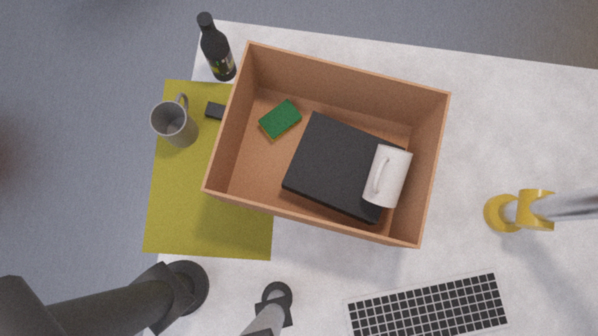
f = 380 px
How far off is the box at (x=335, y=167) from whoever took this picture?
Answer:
83.6 cm
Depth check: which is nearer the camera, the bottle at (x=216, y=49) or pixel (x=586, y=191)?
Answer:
pixel (x=586, y=191)
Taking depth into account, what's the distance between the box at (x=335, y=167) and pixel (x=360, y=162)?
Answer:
5.6 cm
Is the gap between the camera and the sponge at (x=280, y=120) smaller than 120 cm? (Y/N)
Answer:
Y
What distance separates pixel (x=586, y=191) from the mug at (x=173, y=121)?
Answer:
83.7 cm
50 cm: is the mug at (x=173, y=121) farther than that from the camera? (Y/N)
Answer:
Y
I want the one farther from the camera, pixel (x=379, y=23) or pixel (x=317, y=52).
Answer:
pixel (x=379, y=23)
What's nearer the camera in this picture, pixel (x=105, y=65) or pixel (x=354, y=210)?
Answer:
pixel (x=354, y=210)
